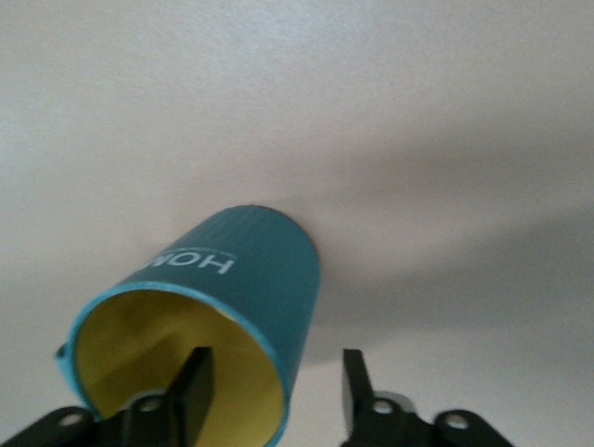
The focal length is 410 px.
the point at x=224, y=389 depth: 18.2 cm
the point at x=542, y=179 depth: 18.5 cm
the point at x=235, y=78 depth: 19.7 cm
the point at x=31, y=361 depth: 29.0 cm
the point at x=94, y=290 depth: 25.8 cm
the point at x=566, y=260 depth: 19.5 cm
